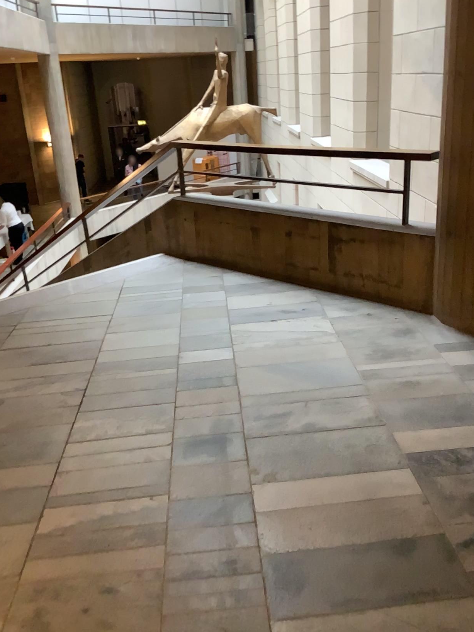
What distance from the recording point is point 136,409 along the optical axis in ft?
9.46

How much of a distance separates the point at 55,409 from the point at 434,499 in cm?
174

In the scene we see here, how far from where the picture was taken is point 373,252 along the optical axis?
384 centimetres

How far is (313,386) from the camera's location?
2948mm

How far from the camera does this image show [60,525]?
7.14 feet

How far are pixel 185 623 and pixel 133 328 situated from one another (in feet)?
7.36

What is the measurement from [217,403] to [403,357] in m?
0.99

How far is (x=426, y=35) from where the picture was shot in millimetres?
3118

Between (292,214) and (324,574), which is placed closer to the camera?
(324,574)

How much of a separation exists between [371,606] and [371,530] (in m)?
0.30

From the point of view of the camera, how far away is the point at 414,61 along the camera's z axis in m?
3.25

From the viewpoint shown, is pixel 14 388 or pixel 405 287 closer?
pixel 14 388

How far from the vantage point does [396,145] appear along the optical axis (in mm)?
3513

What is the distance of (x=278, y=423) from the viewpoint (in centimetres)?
267

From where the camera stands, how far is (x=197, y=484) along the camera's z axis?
233 cm

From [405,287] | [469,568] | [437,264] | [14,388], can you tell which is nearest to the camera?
[469,568]

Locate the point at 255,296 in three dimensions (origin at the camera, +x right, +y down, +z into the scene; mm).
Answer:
(122, -133, 4164)

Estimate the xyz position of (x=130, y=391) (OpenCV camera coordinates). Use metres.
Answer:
(-0.52, 0.37, 3.05)

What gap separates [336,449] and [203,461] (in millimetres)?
526

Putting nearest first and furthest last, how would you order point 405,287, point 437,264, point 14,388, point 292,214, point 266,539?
point 266,539
point 14,388
point 437,264
point 405,287
point 292,214

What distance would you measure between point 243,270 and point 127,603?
3.10 m

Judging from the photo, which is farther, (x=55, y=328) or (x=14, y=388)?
(x=55, y=328)

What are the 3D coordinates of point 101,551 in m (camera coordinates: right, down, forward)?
(-0.44, 0.76, 2.04)
